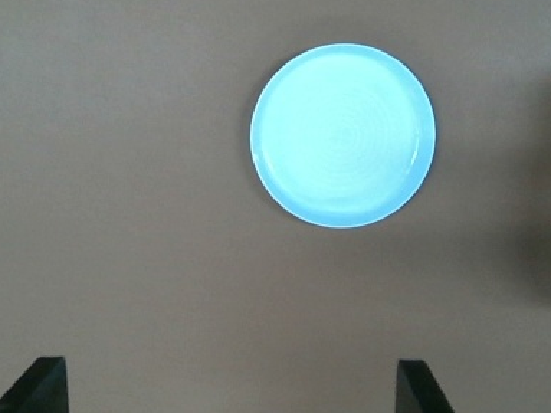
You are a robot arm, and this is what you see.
(1) Q: lateral offset of the blue plate at pixel [343, 120] from the end effector's fingertips.
Solution: 8.8 cm right
(2) How far above or below the gripper's pointing line is the blue plate at pixel [343, 120] in the wrist camera image?
Solution: 8.8 cm up
(3) What is the depth gap between the gripper fingertips and the blue plate at pixel [343, 120], along the approach direction only?
Solution: roughly 41.6 cm
